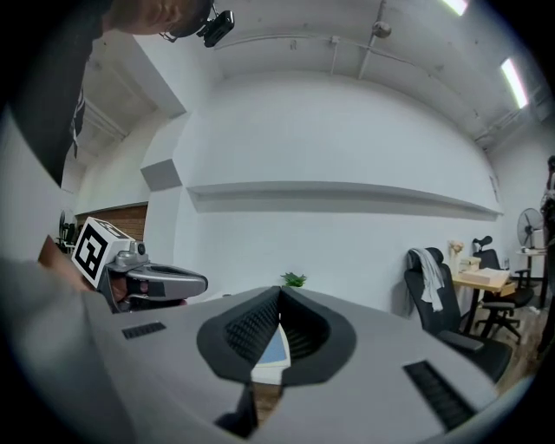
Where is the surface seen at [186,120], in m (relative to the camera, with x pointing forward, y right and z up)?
(0.722, -0.713, 0.780)

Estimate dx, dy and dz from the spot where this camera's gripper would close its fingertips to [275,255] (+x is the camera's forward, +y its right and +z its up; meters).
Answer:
(0.746, -0.026, -0.168)

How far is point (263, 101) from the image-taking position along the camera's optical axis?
921 millimetres

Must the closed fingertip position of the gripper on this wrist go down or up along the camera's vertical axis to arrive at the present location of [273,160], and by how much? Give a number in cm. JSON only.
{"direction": "up", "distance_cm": 44.7}

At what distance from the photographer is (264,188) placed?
0.879 metres

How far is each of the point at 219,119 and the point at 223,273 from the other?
127.5 centimetres

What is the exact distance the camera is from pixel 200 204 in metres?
0.958

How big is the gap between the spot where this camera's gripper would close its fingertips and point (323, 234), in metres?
0.800

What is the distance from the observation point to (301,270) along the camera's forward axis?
82.4cm

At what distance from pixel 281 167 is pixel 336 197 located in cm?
43.6

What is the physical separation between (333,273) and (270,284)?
16.77 inches

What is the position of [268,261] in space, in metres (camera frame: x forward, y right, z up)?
(0.849, -0.079, -0.262)

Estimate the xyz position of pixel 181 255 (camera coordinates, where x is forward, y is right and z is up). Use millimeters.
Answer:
(771, -684, -232)

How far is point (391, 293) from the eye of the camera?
732mm

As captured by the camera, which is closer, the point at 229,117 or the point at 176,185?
the point at 176,185

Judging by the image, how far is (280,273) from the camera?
2.721ft

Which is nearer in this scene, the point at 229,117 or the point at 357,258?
the point at 357,258

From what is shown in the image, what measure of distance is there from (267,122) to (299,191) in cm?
59.5

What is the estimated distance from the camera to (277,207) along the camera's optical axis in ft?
2.967

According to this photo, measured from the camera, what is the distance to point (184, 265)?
783 millimetres

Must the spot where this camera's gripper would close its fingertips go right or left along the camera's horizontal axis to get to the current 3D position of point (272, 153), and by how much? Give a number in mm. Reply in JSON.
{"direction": "left", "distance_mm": 43}

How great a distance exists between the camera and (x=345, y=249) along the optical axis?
822 mm

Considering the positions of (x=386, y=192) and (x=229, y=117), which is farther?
(x=229, y=117)

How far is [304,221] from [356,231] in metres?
0.375

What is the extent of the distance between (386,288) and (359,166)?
0.895m
